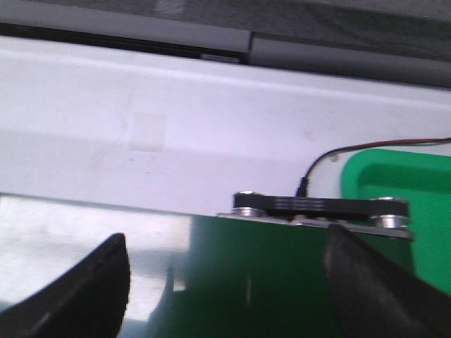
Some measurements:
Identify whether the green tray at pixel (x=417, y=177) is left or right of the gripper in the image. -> right
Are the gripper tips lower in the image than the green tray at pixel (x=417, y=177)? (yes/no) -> yes
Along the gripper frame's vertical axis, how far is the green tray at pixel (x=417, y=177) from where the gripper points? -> down by 1.9 inches
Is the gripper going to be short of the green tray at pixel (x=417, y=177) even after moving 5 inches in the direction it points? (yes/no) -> yes
